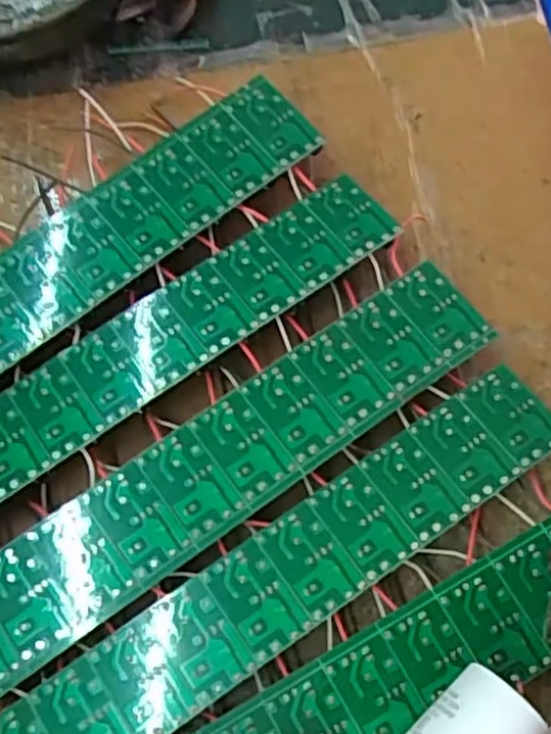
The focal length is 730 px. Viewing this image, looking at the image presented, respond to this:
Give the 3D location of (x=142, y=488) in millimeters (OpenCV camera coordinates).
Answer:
(-42, 40, 238)

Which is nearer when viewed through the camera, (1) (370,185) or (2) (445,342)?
(2) (445,342)

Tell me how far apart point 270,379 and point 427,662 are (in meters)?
0.105

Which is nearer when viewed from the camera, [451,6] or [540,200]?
[540,200]

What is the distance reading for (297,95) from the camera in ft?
1.042

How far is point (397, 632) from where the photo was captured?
0.693 feet

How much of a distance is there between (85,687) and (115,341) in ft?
0.372

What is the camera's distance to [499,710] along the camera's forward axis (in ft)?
0.559

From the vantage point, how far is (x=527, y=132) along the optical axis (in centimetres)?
30.0

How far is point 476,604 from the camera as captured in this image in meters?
0.212

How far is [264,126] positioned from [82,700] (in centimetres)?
20.9

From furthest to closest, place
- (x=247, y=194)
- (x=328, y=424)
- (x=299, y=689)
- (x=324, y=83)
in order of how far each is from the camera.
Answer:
(x=324, y=83), (x=247, y=194), (x=328, y=424), (x=299, y=689)

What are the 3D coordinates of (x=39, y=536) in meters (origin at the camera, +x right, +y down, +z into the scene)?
(-0.074, 0.055, 0.234)

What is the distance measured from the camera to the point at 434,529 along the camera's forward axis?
22.0cm

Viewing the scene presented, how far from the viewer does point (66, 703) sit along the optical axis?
0.699 ft

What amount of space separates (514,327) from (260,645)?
145 millimetres

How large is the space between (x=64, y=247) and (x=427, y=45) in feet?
0.557

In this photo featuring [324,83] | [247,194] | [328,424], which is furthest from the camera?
[324,83]

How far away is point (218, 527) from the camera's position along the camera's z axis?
22.9cm

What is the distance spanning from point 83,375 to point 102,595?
7.5cm

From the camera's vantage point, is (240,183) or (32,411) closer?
(32,411)

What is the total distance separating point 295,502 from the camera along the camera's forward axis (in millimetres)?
233

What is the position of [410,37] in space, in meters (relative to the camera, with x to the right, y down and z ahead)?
(0.058, -0.135, 0.323)
